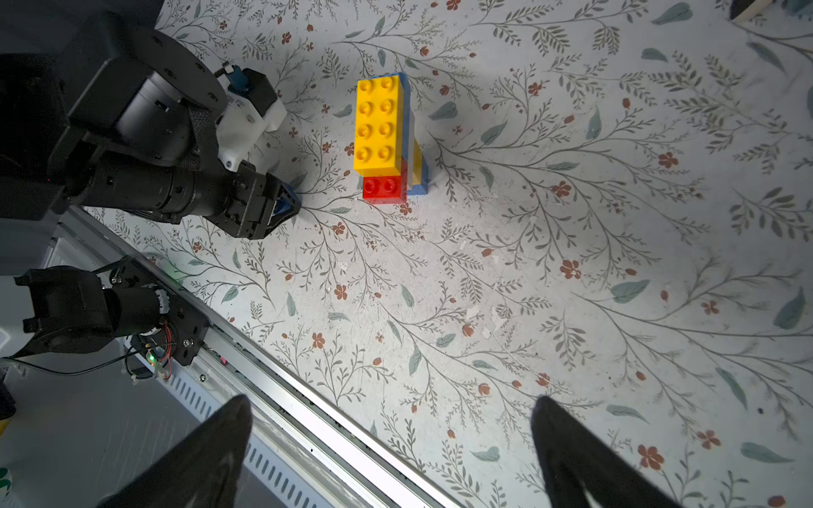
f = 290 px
1. How broad is the yellow brick at <379, 96>? No need to be exact. Don't use digits.
Three centimetres
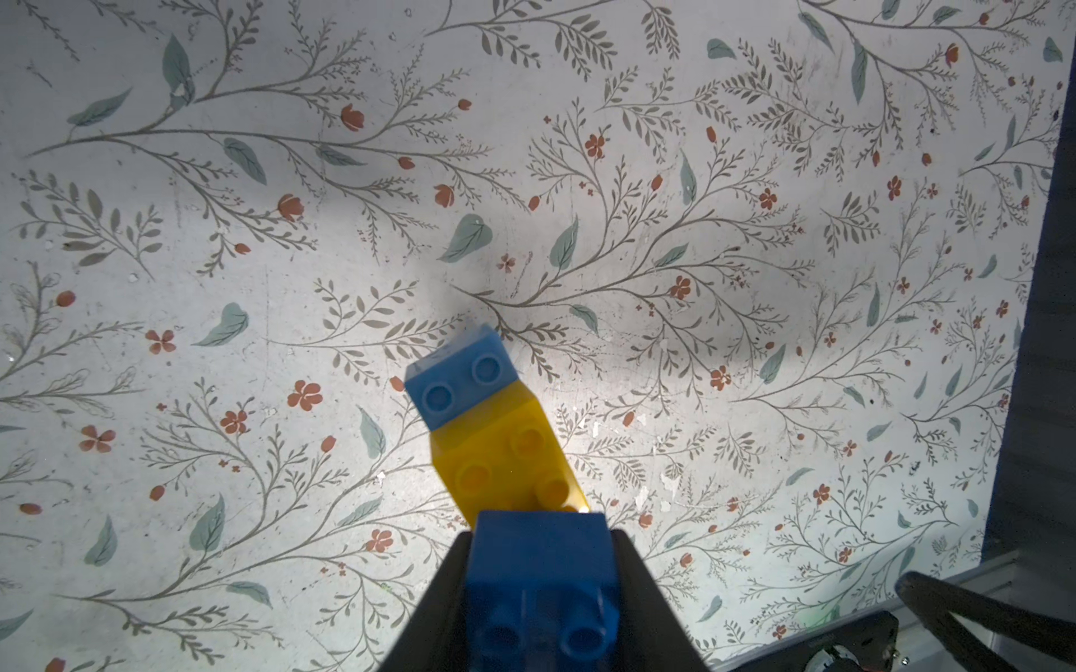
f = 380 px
2. How broad is the blue square studded brick at <457, 376>? No need to be exact. Don't use digits.
Two centimetres
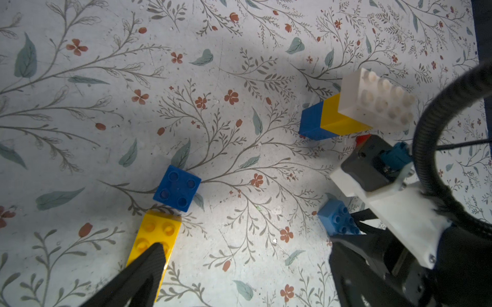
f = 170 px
3. How broad is the small blue square brick at <178, 187>? No need to be exact. Don't use digits.
Three centimetres
